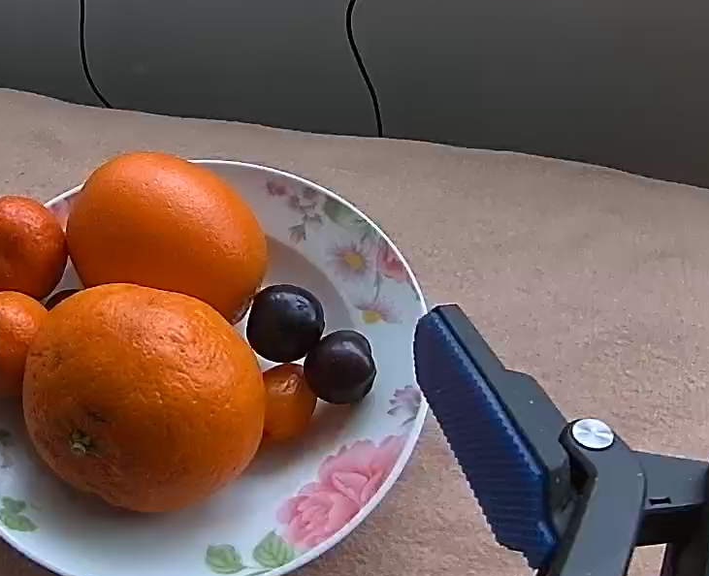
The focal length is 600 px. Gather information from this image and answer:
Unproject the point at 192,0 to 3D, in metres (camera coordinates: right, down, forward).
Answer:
(-0.116, -0.213, 0.395)

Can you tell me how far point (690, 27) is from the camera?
1.215 feet

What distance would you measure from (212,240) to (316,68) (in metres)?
0.280

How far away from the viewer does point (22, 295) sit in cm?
18.3

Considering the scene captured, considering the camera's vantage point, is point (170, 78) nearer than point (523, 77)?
No

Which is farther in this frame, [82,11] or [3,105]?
[82,11]

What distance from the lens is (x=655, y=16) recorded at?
0.369 meters

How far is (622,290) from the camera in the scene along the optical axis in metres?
0.265

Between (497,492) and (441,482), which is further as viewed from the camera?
(441,482)

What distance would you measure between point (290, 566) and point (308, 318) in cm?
8.4

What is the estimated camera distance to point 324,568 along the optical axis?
188 millimetres

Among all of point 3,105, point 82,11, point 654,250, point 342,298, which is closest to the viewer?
point 342,298

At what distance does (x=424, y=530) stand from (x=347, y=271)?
0.104m

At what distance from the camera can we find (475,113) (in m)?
0.447

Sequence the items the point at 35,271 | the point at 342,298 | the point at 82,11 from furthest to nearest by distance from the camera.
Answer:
1. the point at 82,11
2. the point at 342,298
3. the point at 35,271

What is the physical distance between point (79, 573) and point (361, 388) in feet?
0.345

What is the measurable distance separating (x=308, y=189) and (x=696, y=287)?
201 mm

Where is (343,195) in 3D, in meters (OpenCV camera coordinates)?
(-0.005, -0.045, 0.289)

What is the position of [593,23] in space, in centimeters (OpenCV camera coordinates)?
(18.3, -17.4, 38.0)

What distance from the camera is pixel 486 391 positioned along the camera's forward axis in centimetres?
9.6

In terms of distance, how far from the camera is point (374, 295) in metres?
0.227

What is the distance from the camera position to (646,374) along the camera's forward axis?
0.239 meters

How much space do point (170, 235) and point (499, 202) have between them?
6.76 inches
